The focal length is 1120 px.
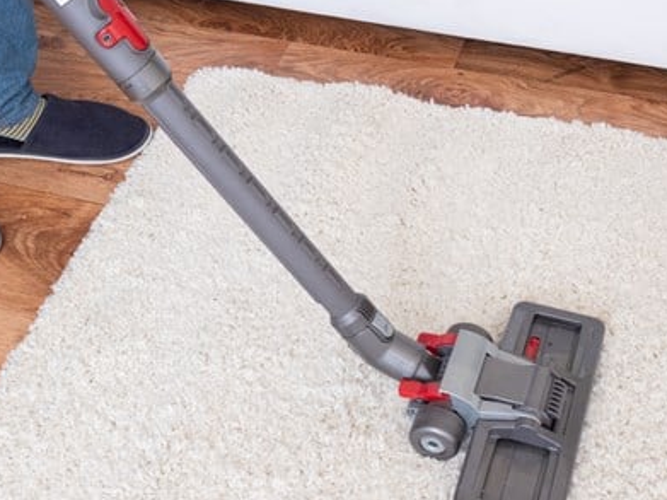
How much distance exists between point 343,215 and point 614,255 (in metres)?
0.31

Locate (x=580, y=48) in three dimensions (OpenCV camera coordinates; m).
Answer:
(0.31, -0.26, 1.45)

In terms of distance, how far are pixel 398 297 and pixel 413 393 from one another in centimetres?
20

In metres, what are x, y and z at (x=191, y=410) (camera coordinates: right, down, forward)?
(-0.14, 0.16, 1.13)

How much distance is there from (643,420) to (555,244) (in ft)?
0.80

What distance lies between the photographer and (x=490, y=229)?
1289 millimetres

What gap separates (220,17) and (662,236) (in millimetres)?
709

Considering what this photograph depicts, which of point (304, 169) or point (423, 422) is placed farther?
point (304, 169)

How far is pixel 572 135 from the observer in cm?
140

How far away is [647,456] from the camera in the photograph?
3.54 feet

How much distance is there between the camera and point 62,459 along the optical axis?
3.59 ft

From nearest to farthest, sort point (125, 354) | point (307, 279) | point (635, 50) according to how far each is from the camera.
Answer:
point (307, 279)
point (125, 354)
point (635, 50)

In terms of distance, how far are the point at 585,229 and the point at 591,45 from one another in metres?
0.28

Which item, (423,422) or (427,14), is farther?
(427,14)

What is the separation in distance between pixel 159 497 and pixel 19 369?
0.22 meters

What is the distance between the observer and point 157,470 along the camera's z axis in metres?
1.08

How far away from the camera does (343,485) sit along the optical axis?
1063 mm

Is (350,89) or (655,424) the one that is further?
(350,89)

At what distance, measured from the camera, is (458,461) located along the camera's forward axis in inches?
42.3

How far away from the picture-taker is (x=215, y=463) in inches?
42.7

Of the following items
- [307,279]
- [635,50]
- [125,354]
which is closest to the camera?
[307,279]

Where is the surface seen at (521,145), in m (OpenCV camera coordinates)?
(0.23, -0.13, 1.39)

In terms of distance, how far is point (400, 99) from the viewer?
1.46m
